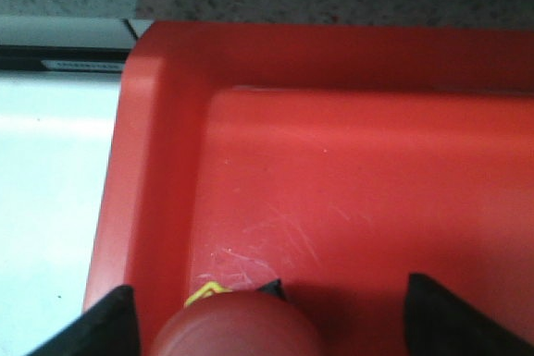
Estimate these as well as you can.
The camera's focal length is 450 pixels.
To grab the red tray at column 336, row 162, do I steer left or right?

Right.

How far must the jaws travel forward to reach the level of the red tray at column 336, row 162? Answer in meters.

0.070 meters.

